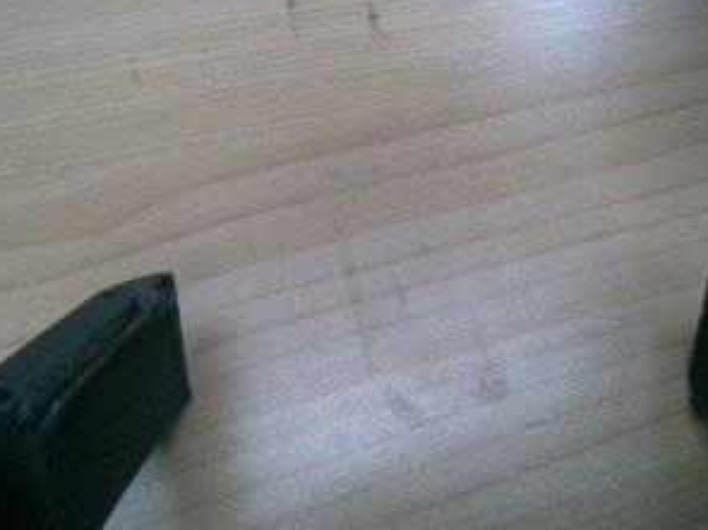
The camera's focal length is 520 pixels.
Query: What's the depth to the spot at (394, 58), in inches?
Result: 5.7
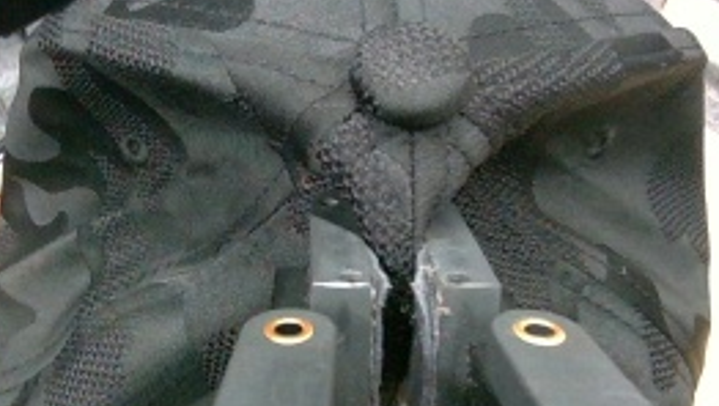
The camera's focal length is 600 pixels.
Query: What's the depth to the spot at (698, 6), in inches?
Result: 59.6
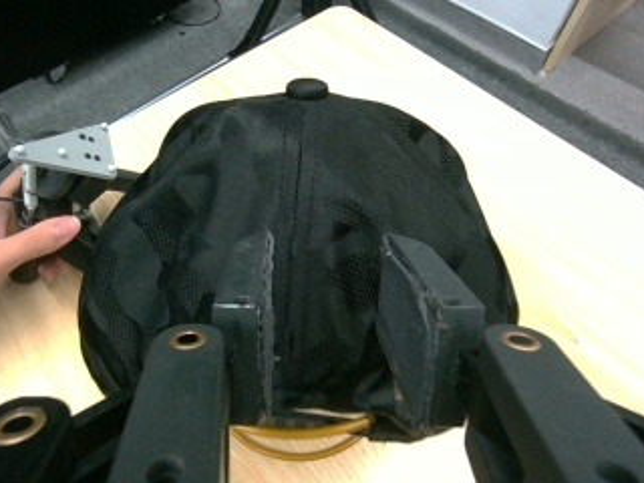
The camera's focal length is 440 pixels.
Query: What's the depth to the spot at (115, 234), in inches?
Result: 6.0
